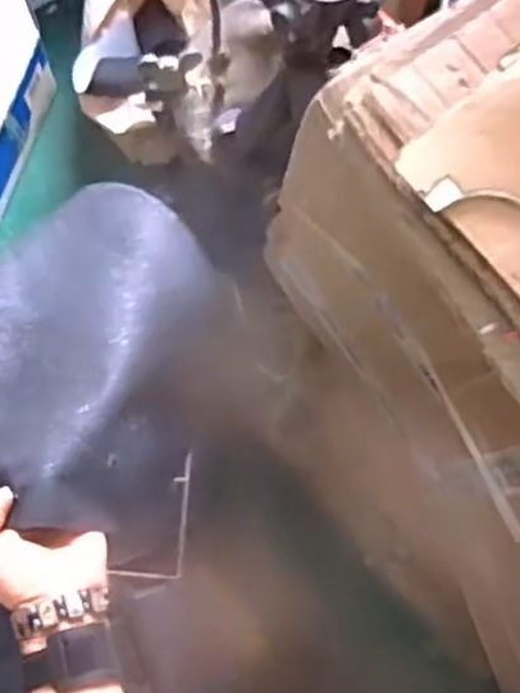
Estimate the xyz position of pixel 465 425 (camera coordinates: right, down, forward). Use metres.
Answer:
(0.204, 0.080, 0.796)

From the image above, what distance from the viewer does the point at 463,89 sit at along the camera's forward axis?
2.286 ft

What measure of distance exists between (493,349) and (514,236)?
96 mm

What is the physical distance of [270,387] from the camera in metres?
1.372

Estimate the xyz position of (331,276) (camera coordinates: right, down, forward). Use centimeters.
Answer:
(7.9, -8.1, 88.8)

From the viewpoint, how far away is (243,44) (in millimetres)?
1078

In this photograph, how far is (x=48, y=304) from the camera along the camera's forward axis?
65.2 centimetres

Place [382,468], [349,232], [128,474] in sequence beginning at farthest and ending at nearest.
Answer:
[382,468] → [349,232] → [128,474]

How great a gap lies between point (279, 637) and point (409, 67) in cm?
100.2

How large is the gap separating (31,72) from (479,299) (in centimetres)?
104.8

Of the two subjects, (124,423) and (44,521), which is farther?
(124,423)

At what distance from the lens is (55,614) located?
18.55 inches

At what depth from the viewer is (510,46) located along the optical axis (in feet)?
2.325

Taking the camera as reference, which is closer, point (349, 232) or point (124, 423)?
point (124, 423)

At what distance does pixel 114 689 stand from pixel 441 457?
0.510 metres

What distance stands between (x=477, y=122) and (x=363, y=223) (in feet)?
0.462

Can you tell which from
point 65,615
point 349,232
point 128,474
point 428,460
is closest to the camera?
point 65,615

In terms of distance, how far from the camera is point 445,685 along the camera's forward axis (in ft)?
4.343

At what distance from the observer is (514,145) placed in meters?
0.658

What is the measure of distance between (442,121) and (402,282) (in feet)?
0.510

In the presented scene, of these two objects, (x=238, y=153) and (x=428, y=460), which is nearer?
(x=428, y=460)

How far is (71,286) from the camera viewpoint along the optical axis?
26.21 inches

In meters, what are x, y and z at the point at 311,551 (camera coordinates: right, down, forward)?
(0.089, 0.367, 1.384)
